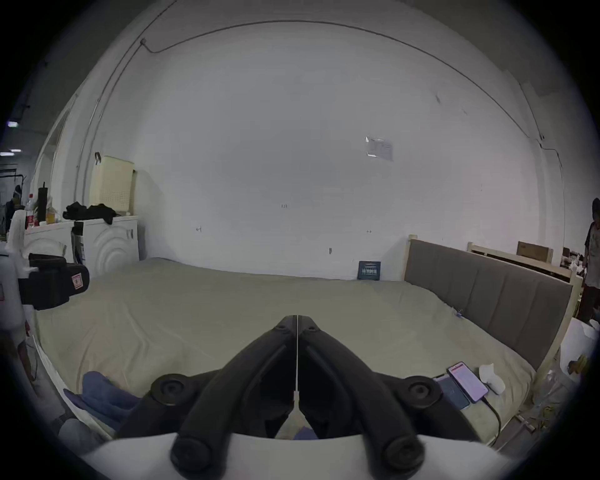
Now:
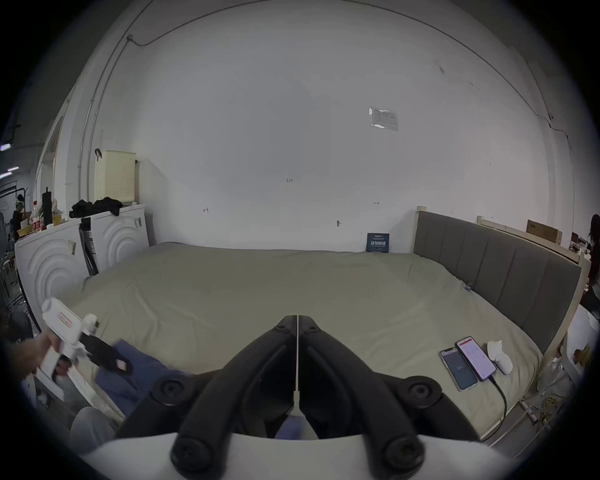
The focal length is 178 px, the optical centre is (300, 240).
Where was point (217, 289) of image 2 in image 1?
[207, 312]
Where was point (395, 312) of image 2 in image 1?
[386, 341]
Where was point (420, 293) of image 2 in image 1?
[411, 321]
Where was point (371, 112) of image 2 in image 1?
[367, 140]
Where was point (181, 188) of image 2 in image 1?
[175, 204]
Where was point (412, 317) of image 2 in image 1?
[403, 344]
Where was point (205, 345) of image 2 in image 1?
[195, 369]
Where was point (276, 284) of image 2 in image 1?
[267, 310]
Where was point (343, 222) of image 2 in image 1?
[335, 249]
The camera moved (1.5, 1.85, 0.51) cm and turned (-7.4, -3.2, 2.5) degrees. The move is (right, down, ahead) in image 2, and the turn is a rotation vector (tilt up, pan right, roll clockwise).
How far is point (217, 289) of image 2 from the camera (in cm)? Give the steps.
Same point in image 1: (207, 312)
Lens distortion: too large to triangulate
Depth by eye ≈ 64.3 cm
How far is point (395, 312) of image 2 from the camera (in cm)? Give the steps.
Same point in image 1: (386, 341)
Lens distortion: too large to triangulate
Depth by eye ≈ 51.2 cm
